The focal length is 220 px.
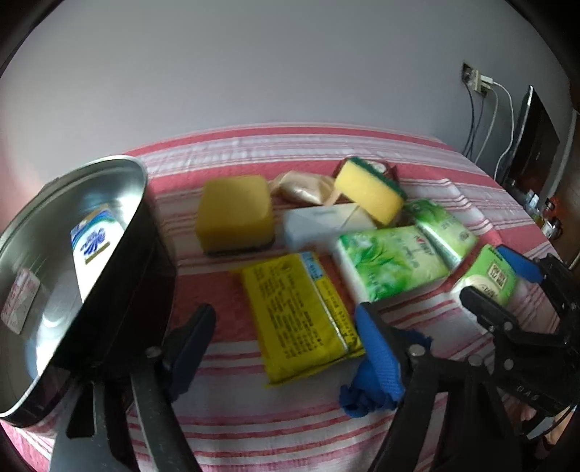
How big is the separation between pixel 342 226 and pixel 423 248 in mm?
61

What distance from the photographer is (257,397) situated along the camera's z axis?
0.316ft

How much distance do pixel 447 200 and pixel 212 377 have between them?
322 millimetres

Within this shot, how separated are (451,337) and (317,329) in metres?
0.10

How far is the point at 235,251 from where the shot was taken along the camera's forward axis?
6.41 inches

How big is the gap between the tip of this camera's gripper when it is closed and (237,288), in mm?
34

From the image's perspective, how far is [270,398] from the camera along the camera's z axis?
0.316 feet

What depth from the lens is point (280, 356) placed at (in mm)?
96

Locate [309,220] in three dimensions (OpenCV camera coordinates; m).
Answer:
(0.018, -0.020, 0.156)

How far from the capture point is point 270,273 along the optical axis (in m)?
0.13

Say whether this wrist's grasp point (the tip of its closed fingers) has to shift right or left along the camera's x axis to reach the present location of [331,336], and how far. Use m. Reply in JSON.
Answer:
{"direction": "right", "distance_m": 0.024}

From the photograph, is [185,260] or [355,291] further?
[185,260]

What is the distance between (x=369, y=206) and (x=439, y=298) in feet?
0.29

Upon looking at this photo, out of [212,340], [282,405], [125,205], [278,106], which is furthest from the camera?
[278,106]

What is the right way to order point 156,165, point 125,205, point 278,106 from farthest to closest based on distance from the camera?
point 278,106 > point 156,165 > point 125,205

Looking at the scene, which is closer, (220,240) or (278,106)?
(220,240)

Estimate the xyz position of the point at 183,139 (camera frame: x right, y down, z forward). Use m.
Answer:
(-0.192, -0.210, 0.359)

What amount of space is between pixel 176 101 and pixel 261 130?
7.59 inches

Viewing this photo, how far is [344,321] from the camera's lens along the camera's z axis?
0.11m

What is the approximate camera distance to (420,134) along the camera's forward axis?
1.540 feet

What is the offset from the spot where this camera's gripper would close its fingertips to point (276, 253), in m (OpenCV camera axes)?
(-0.005, -0.031, 0.034)

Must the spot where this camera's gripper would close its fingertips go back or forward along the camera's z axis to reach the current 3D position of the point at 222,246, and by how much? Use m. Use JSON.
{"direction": "forward", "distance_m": 0.020}

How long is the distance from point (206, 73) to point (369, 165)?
386 mm

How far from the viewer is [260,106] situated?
1.291 feet

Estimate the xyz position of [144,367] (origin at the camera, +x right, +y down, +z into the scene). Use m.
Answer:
(-0.049, 0.042, 0.058)

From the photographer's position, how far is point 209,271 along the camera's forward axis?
153 millimetres

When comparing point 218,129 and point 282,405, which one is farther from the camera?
point 218,129
